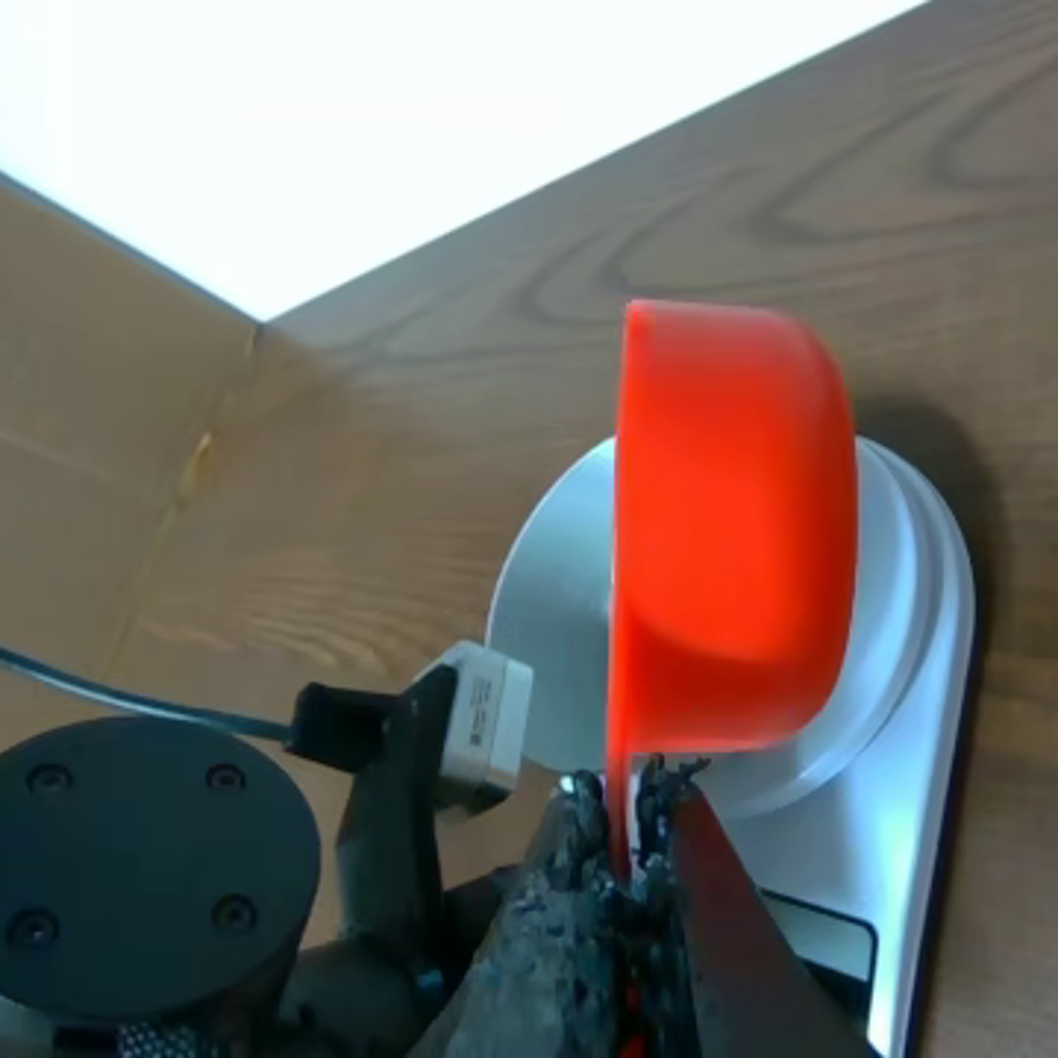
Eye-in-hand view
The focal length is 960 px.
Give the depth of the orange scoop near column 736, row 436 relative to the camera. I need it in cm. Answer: 9.4 cm
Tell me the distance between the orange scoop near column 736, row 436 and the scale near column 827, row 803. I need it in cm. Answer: 22.2 cm
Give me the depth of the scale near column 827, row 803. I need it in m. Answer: 0.287 m
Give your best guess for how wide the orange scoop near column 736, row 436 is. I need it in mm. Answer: 24 mm
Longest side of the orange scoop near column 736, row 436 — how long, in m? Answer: 0.047 m
